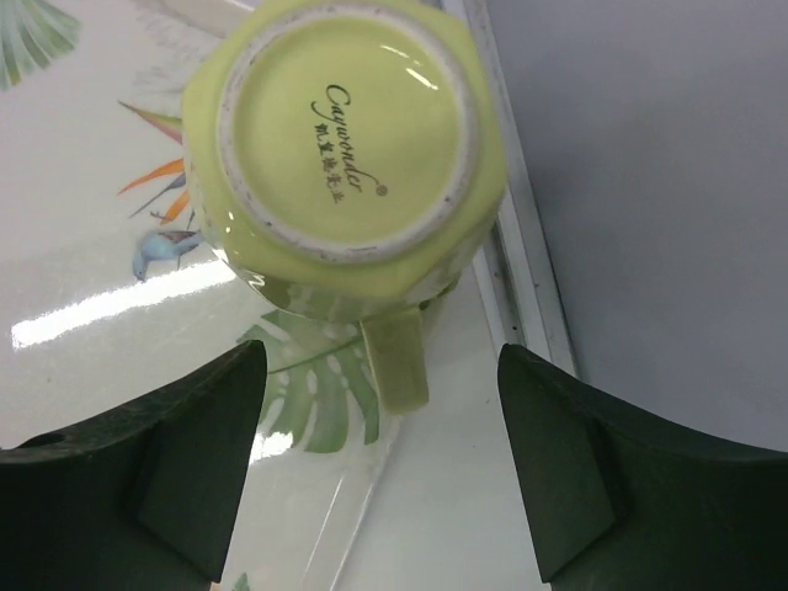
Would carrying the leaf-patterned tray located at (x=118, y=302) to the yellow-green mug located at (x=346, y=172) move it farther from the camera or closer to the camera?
closer

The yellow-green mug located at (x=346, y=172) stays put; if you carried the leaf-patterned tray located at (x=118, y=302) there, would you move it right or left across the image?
right

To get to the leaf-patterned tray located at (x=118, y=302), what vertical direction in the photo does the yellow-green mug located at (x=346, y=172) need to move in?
down

